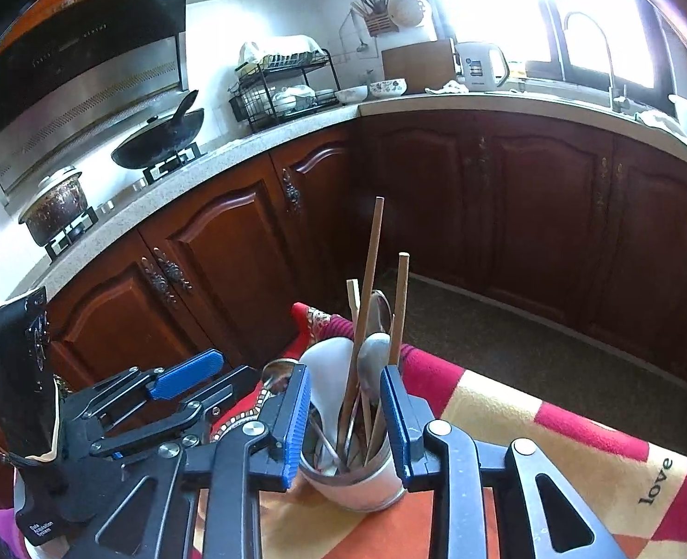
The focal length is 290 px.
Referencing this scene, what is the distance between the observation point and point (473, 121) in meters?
0.657

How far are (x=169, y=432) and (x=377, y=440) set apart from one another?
0.470ft

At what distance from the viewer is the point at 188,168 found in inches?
22.61

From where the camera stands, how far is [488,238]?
86.2 centimetres

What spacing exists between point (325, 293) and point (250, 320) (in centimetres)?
31.3

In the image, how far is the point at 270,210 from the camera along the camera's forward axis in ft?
2.557

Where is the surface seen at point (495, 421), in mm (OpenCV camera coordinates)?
(156, 141, 235)

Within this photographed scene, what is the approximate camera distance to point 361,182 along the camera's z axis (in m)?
1.024

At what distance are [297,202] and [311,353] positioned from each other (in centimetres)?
70.2

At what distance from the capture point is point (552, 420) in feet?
0.660

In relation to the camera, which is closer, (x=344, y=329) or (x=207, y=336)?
(x=344, y=329)

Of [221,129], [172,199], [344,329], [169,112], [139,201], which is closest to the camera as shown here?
[344,329]

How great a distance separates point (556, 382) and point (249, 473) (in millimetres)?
992

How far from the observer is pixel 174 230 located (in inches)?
23.21

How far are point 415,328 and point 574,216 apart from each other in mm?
698

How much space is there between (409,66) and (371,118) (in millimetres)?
580

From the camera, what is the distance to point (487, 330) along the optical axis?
945mm

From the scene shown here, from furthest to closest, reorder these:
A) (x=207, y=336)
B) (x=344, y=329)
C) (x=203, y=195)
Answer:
(x=207, y=336) → (x=203, y=195) → (x=344, y=329)

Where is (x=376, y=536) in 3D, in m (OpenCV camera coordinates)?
(0.035, 0.259, 0.202)

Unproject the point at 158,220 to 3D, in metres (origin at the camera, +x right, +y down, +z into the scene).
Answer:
(-0.425, -0.145, 0.552)

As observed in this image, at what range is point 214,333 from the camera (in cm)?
73.7

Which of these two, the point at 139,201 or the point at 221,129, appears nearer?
the point at 139,201

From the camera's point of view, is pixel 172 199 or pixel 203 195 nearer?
pixel 172 199
